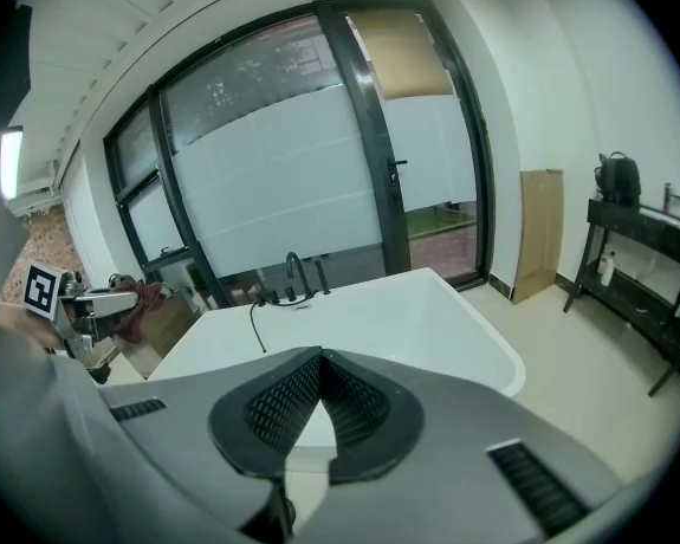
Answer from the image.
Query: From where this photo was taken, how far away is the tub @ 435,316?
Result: 81.9 cm
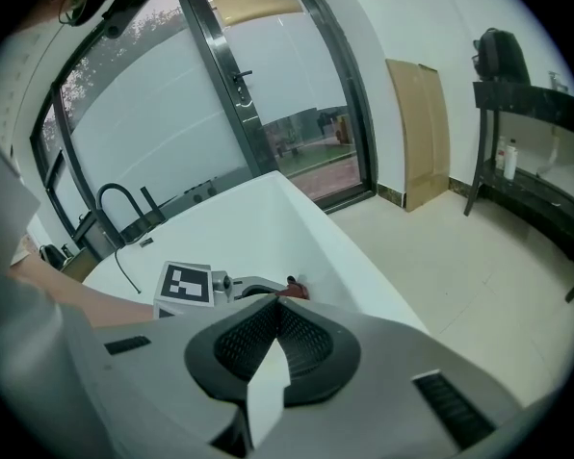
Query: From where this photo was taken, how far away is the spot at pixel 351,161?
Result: 104.4 cm
